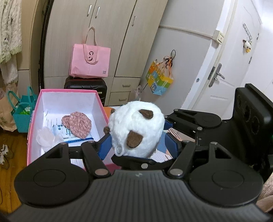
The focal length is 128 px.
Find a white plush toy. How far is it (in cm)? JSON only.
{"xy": [134, 129], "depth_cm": 13.9}
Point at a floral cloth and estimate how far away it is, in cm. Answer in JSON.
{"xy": [77, 124], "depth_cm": 34.4}
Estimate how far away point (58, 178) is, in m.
0.047
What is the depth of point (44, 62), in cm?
79.5
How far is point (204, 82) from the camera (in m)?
0.938
